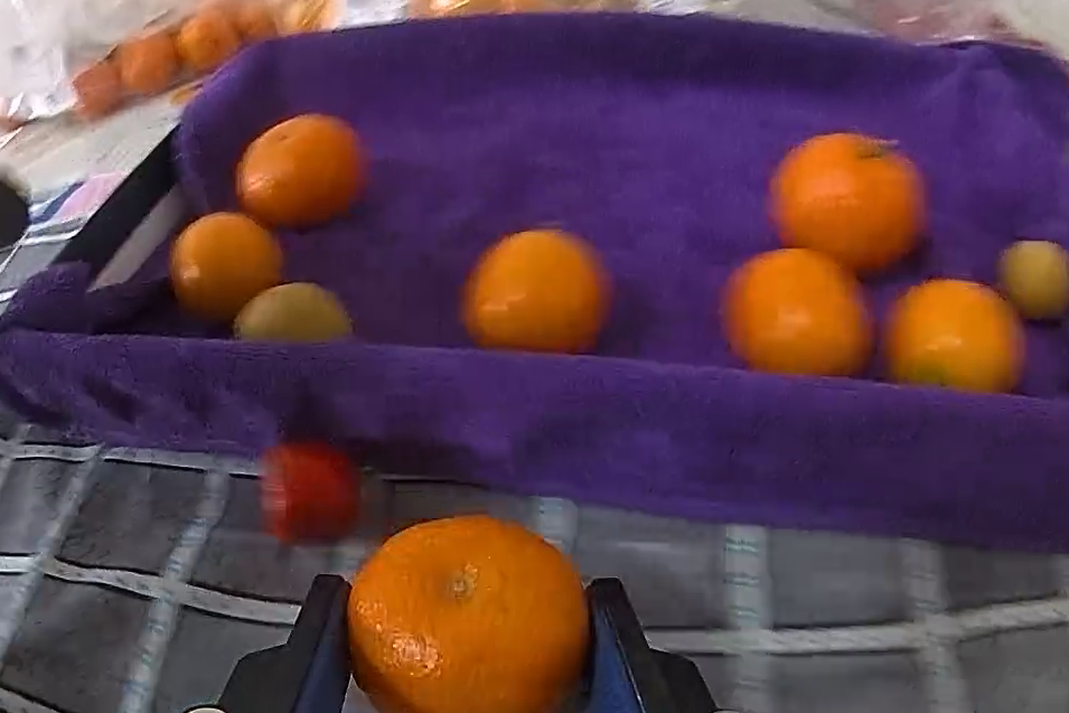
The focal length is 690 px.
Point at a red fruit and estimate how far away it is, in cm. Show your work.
Pixel: (308, 479)
Opposite edges: (261, 493), (359, 493)
Size in the image = 359 − 261 = 98 px
True size ≈ 2.1 cm
Distance = focal length × true size / size in the image = 690 × 2.1 / 98 = 14.8 cm
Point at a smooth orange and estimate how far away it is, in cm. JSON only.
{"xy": [849, 196], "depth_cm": 15.7}
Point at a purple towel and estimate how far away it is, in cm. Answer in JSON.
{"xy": [644, 135], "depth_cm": 23.3}
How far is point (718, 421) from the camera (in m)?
0.120
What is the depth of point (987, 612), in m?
0.112
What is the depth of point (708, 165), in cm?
21.7
